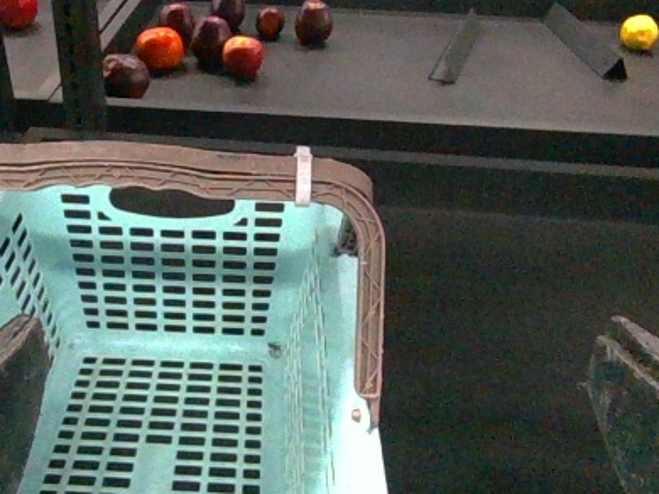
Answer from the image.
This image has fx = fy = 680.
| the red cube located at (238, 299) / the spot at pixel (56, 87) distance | Can't see any red cube |
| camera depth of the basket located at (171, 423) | 57.7 centimeters |
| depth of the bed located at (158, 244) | Bed not found |
